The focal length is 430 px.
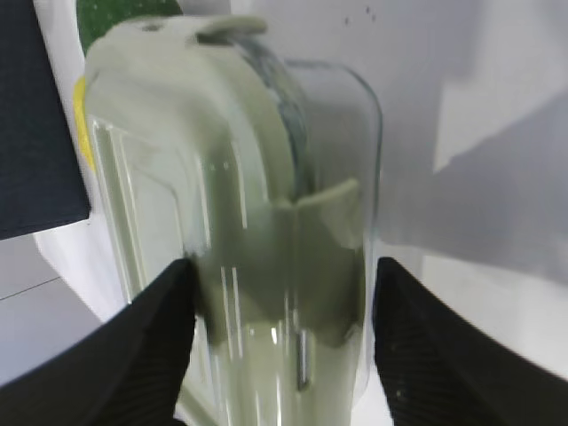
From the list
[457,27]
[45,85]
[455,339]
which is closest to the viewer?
[455,339]

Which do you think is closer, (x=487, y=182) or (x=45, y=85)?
(x=487, y=182)

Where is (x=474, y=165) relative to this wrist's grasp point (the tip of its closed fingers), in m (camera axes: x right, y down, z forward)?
(0.053, -0.034, 0.000)

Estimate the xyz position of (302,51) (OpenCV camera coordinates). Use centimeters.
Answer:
(0.6, -5.2, 15.6)

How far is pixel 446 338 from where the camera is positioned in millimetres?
79

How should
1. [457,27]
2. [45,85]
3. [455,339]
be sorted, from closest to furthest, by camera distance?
1. [455,339]
2. [457,27]
3. [45,85]

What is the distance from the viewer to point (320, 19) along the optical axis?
145mm

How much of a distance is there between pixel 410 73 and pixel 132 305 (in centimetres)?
9.7

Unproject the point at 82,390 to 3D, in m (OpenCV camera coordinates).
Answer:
(-0.029, 0.028, 0.063)

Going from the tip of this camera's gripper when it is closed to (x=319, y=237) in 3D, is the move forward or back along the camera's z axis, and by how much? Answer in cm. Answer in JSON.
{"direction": "back", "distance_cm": 2.4}

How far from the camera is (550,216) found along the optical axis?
0.363 ft

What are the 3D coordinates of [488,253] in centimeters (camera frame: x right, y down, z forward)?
(5.9, 1.6, 12.7)

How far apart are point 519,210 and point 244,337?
0.08m

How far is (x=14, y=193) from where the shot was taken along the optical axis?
37.6 centimetres

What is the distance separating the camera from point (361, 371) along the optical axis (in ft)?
0.62

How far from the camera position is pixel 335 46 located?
0.473 feet

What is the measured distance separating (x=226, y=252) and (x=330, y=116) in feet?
0.21

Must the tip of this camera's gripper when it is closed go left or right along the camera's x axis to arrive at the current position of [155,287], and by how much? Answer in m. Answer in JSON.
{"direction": "left", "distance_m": 0.028}

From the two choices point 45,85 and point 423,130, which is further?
point 45,85

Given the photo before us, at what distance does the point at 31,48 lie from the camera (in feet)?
1.20

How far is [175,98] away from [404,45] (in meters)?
0.07

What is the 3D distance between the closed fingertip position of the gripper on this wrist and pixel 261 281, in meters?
0.02

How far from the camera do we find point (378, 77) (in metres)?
0.14

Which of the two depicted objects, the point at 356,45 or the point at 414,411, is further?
the point at 356,45

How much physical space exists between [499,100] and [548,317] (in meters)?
0.06

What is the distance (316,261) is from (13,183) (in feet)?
1.20

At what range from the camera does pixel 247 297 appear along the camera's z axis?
0.331 ft
